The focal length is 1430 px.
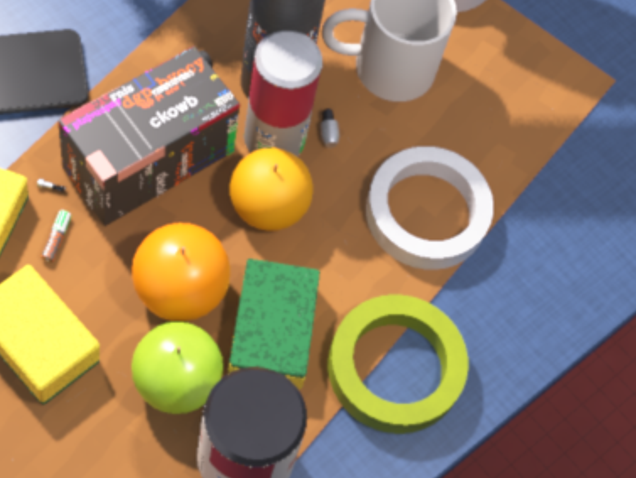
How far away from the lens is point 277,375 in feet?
3.360

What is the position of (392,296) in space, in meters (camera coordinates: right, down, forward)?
(0.060, 0.046, 1.157)

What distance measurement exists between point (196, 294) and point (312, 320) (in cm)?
9.7

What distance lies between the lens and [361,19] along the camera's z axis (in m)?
1.207

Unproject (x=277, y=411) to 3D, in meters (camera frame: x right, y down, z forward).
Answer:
(-0.029, 0.122, 1.013)

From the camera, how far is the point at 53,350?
3.572 feet

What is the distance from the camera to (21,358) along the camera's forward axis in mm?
1083

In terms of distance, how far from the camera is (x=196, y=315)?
111.6 centimetres

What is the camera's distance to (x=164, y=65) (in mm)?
1159

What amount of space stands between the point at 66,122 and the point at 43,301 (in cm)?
14.3

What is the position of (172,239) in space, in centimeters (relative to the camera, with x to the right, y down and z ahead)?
(-11.3, 0.0, 110.6)

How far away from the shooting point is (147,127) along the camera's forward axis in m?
1.132

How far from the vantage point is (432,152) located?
1219 mm

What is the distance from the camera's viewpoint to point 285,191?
1147mm

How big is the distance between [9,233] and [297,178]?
240mm
